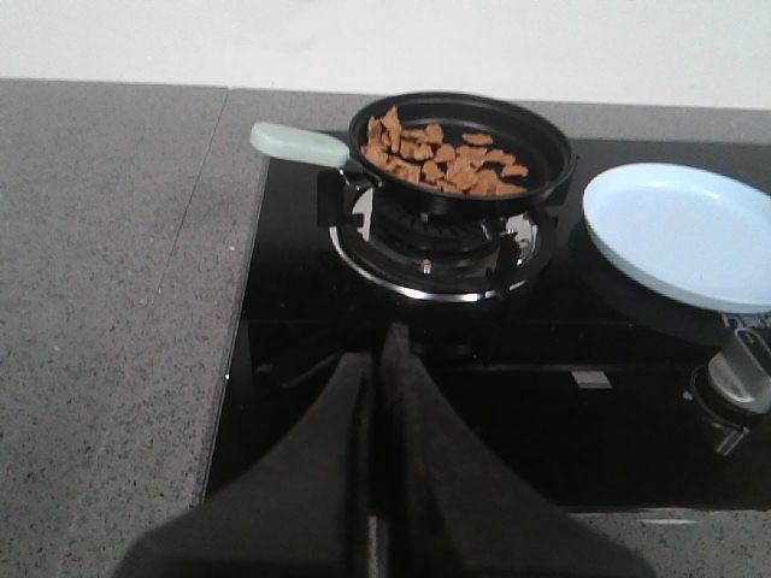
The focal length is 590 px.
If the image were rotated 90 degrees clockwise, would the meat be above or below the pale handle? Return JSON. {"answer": "below"}
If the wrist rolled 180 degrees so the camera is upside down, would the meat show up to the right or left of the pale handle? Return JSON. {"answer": "left"}
